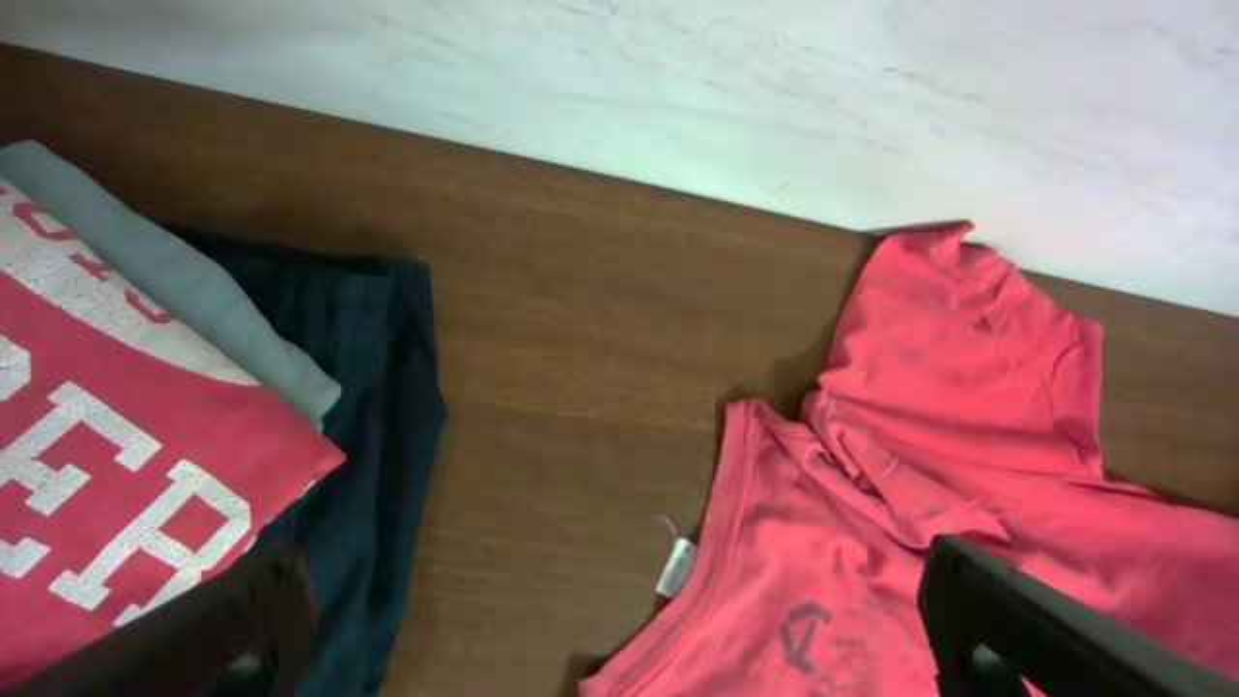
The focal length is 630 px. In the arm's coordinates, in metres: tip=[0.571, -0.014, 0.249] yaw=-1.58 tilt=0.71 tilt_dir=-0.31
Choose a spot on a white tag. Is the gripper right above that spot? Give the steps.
White tag: pixel (682, 558)
Where the gripper would land: (502, 512)
Error right in the image ≈ 0.100 m
Error up in the image ≈ -0.025 m
Image right, in the arm's axes = (cos(yaw), sin(yaw)) = (cos(-1.58), sin(-1.58)) = (-0.009, -1.000)
Image up, in the arm's axes = (-sin(yaw), cos(yaw)) = (1.000, -0.009)
Move = error right × image right + error up × image up = 0.100 × (-0.009, -1.000) + (-0.025) × (1.000, -0.009) = (-0.026, -0.100) m
Target = tip + move = (0.571, -0.014) + (-0.026, -0.100) = (0.545, -0.114) m
Distance to move = √((-0.026)² + (-0.100)²) = 0.103 m
Lined up (within 0.02 m)? 0.103 ≥ 0.02, so no
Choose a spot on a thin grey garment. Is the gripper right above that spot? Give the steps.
Thin grey garment: pixel (161, 264)
Where the gripper would land: (502, 512)
Error right in the image ≈ -0.143 m
Error up in the image ≈ 0.098 m
Image right, in the arm's axes = (cos(yaw), sin(yaw)) = (cos(-1.58), sin(-1.58)) = (-0.009, -1.000)
Image up, in the arm's axes = (-sin(yaw), cos(yaw)) = (1.000, -0.009)
Move = error right × image right + error up × image up = -0.143 × (-0.009, -1.000) + 0.098 × (1.000, -0.009) = (0.099, 0.142) m
Target = tip + move = (0.571, -0.014) + (0.099, 0.142) = (0.670, 0.128) m
Distance to move = √(0.099² + 0.142²) = 0.173 m
Lined up (within 0.02 m)? 0.173 ≥ 0.02, so no
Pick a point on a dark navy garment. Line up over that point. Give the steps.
Dark navy garment: pixel (341, 303)
Where the gripper would land: (502, 512)
Error right in the image ≈ -0.080 m
Error up in the image ≈ 0.094 m
Image right, in the arm's axes = (cos(yaw), sin(yaw)) = (cos(-1.58), sin(-1.58)) = (-0.009, -1.000)
Image up, in the arm's axes = (-sin(yaw), cos(yaw)) = (1.000, -0.009)
Move = error right × image right + error up × image up = -0.080 × (-0.009, -1.000) + 0.094 × (1.000, -0.009) = (0.095, 0.079) m
Target = tip + move = (0.571, -0.014) + (0.095, 0.079) = (0.666, 0.065) m
Distance to move = √(0.095² + 0.079²) = 0.124 m
Lined up already (within 0.02 m)? 0.124 ≥ 0.02, so no
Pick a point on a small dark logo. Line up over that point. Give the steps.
Small dark logo: pixel (798, 630)
Where the gripper would land: (502, 512)
Error right in the image ≈ 0.170 m
Error up in the image ≈ -0.066 m
Image right, in the arm's axes = (cos(yaw), sin(yaw)) = (cos(-1.58), sin(-1.58)) = (-0.009, -1.000)
Image up, in the arm's axes = (-sin(yaw), cos(yaw)) = (1.000, -0.009)
Move = error right × image right + error up × image up = 0.170 × (-0.009, -1.000) + (-0.066) × (1.000, -0.009) = (-0.068, -0.169) m
Target = tip + move = (0.571, -0.014) + (-0.068, -0.169) = (0.503, -0.183) m
Distance to move = √((-0.068)² + (-0.169)²) = 0.182 m
Lined up already (within 0.02 m)? 0.182 ≥ 0.02, so no
